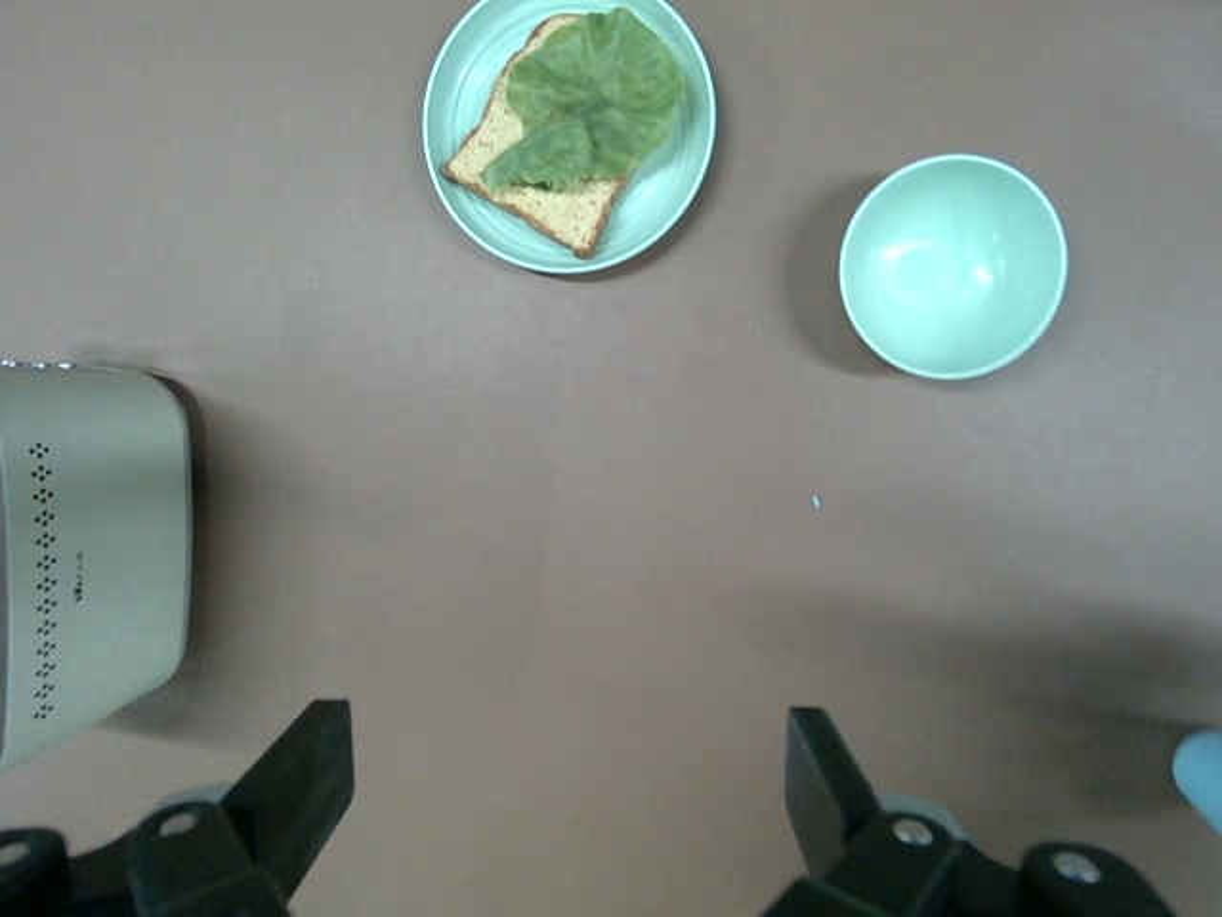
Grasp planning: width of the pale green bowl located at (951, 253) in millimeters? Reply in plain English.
About 133 mm.
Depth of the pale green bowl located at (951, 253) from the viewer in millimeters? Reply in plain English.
I'd say 489 mm.
